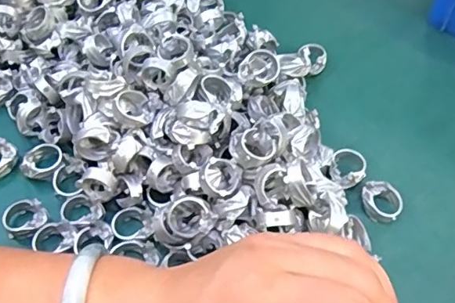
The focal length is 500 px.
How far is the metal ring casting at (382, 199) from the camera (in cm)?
32.7
